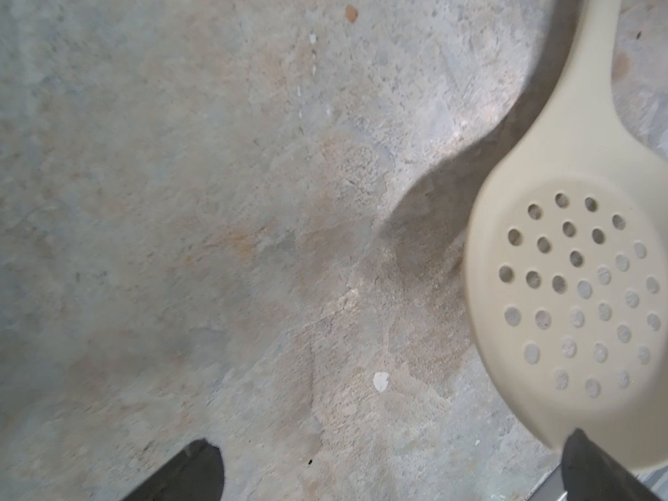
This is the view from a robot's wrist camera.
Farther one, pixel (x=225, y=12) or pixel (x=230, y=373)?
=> Pixel (x=230, y=373)
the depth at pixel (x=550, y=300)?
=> 0.111 m
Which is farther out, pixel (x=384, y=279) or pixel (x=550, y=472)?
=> Pixel (x=550, y=472)
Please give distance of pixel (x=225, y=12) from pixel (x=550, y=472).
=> 0.243 m
